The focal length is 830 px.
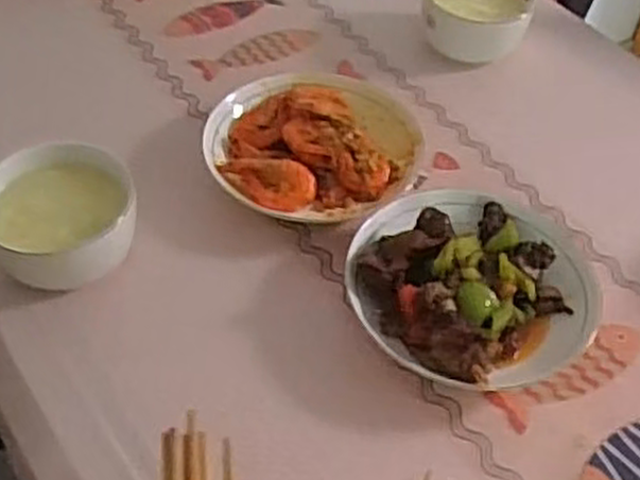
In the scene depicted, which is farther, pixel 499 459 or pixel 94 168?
pixel 94 168

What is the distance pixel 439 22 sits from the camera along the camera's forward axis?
89.0 cm

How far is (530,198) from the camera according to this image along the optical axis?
0.787m

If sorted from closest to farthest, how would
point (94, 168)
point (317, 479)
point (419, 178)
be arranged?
point (317, 479), point (94, 168), point (419, 178)

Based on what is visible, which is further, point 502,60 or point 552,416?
point 502,60

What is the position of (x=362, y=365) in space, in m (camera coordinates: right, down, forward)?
(0.033, 0.099, 0.655)

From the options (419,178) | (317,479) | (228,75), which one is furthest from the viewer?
(228,75)

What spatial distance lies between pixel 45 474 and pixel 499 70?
1.954 ft

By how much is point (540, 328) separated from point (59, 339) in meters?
0.381

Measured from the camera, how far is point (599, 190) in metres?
0.792

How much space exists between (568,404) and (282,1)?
1.942 feet

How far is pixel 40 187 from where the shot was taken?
0.686 meters

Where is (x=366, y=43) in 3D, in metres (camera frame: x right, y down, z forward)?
(0.052, -0.220, 0.931)

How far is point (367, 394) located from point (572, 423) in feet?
0.513

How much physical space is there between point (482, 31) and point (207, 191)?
0.346 metres

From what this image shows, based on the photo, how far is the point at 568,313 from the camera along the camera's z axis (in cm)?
67.4

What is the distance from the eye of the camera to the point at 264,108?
2.636 feet

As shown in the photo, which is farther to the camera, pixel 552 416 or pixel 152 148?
pixel 152 148

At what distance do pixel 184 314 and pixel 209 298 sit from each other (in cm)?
2.6

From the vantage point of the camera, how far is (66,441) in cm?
61.1

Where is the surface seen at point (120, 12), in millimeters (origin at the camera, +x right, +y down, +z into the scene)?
(-224, -256, 942)

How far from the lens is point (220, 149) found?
2.537 feet

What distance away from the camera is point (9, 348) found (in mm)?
645
